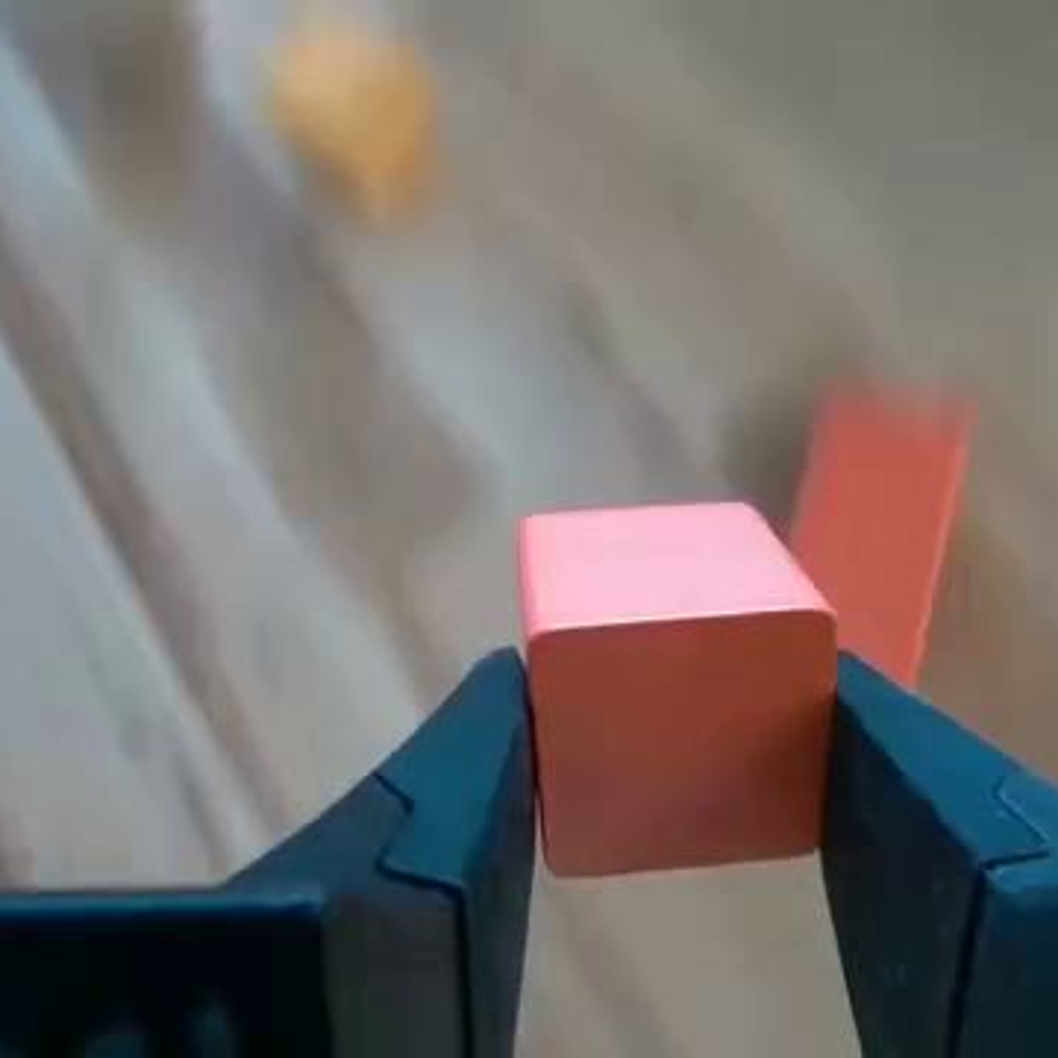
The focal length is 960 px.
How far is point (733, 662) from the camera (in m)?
0.088
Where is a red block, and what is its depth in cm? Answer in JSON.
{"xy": [677, 612], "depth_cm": 8.7}
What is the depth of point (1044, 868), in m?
0.061
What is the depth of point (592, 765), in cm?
9.0
